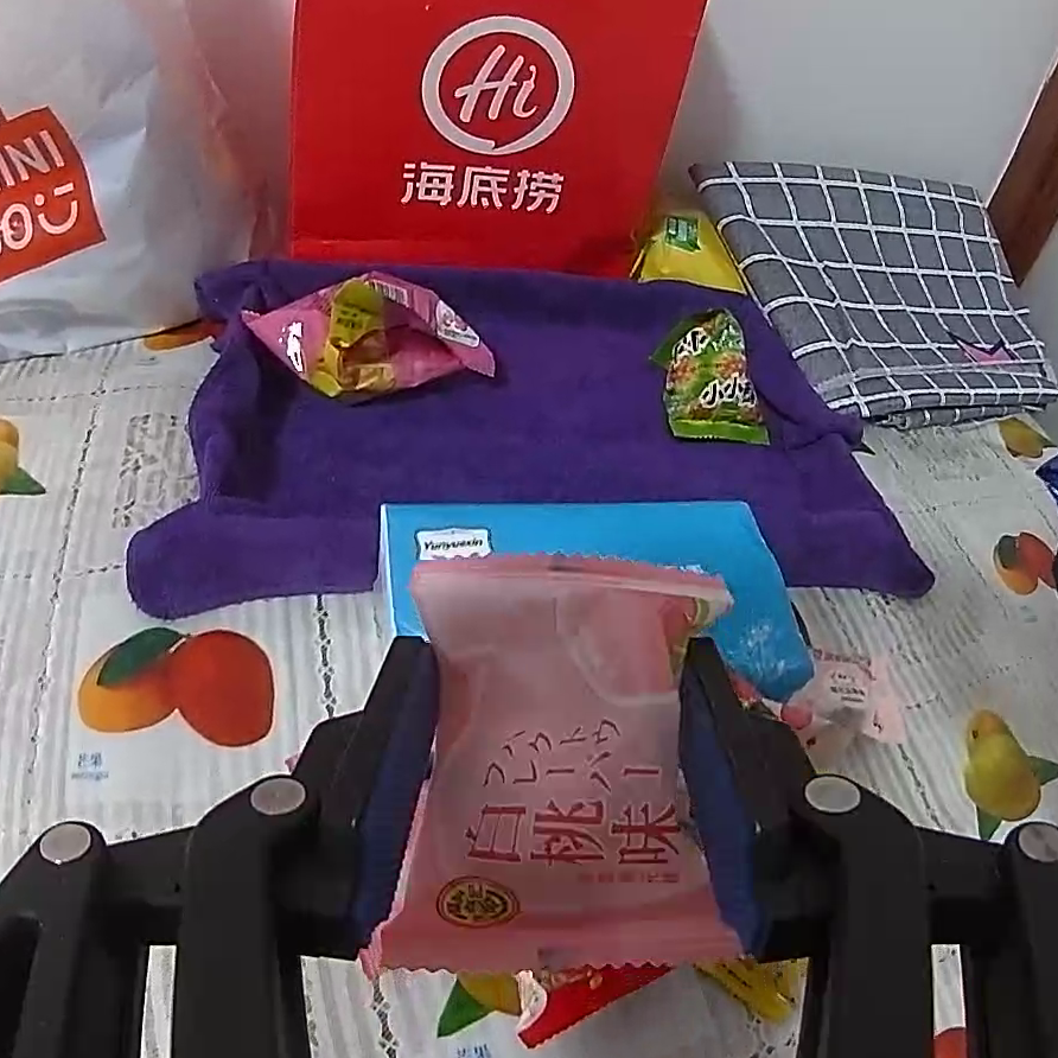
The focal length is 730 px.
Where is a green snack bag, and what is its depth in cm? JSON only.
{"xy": [713, 378], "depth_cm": 40.3}
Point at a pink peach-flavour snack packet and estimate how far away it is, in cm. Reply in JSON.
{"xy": [559, 765], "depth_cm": 10.7}
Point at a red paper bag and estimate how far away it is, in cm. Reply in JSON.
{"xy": [494, 88], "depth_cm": 35.9}
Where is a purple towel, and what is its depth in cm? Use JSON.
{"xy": [517, 467], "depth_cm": 37.1}
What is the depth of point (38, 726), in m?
0.221
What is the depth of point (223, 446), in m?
0.296
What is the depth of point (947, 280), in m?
0.565
